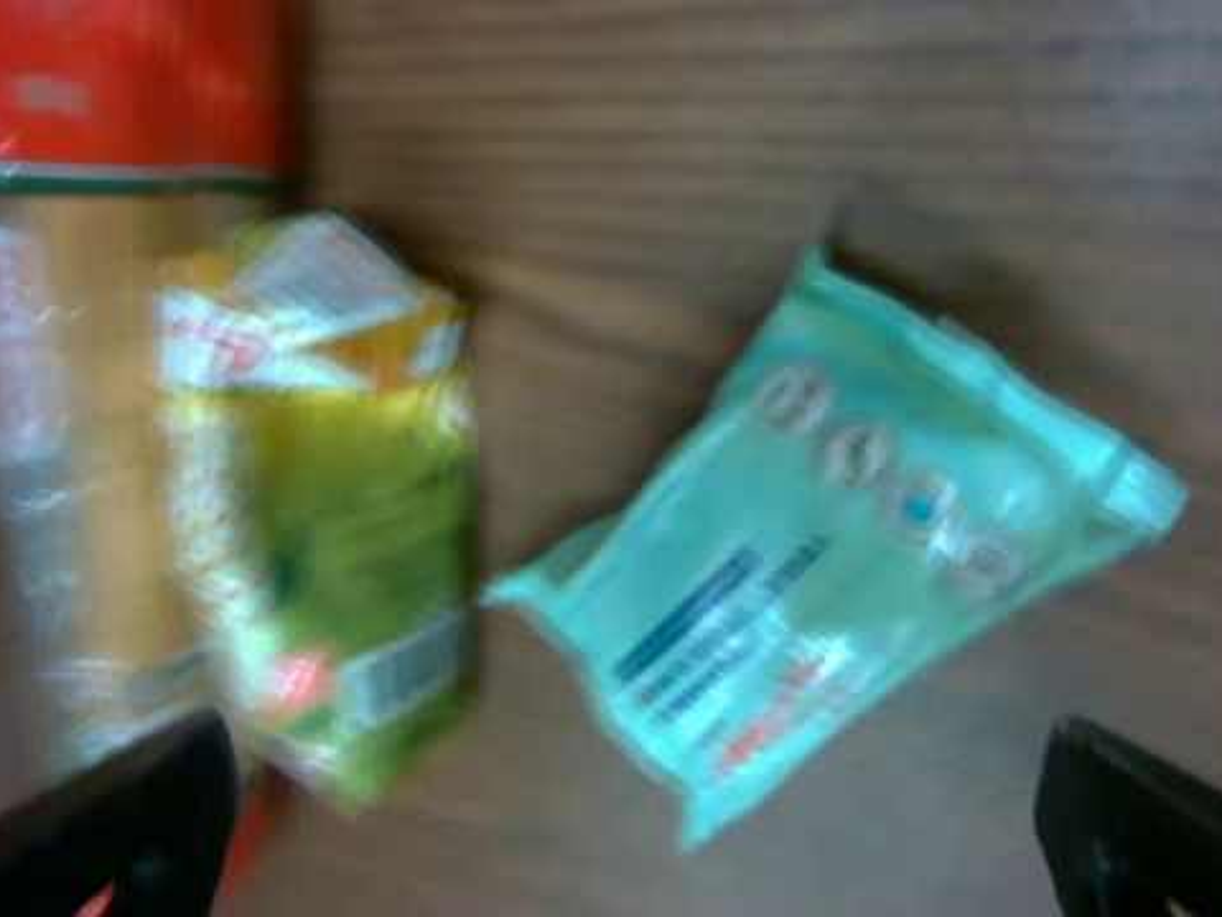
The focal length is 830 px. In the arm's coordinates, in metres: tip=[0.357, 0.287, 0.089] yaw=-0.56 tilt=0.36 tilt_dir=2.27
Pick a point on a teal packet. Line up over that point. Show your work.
Teal packet: at (849, 551)
Going straight down, the gripper lands at: (756, 534)
Error right in the image ≈ 0.017 m
Error up in the image ≈ -0.001 m
Image right, in the arm's axes = (cos(yaw), sin(yaw)) = (cos(-0.56), sin(-0.56)) = (0.847, -0.531)
Image up, in the arm's axes = (-sin(yaw), cos(yaw)) = (0.531, 0.847)
Move = error right × image right + error up × image up = 0.017 × (0.847, -0.531) + (-0.001) × (0.531, 0.847) = (0.014, -0.010) m
New position = tip + move = (0.357, 0.287) + (0.014, -0.010) = (0.371, 0.277) m
Distance to move = √(0.014² + (-0.010)²) = 0.017 m
Lined up before the move (within 0.02 m)? 0.017 < 0.02, so yes
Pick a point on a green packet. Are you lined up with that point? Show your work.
Green packet: at (324, 533)
Going straight down, the gripper lands at: (756, 534)
Error right in the image ≈ -0.096 m
Error up in the image ≈ -0.012 m
Image right, in the arm's axes = (cos(yaw), sin(yaw)) = (cos(-0.56), sin(-0.56)) = (0.847, -0.531)
Image up, in the arm's axes = (-sin(yaw), cos(yaw)) = (0.531, 0.847)
Move = error right × image right + error up × image up = -0.096 × (0.847, -0.531) + (-0.012) × (0.531, 0.847) = (-0.088, 0.041) m
New position = tip + move = (0.357, 0.287) + (-0.088, 0.041) = (0.269, 0.328) m
Distance to move = √((-0.088)² + 0.041²) = 0.097 m
Lined up (within 0.02 m)? 0.097 ≥ 0.02, so no
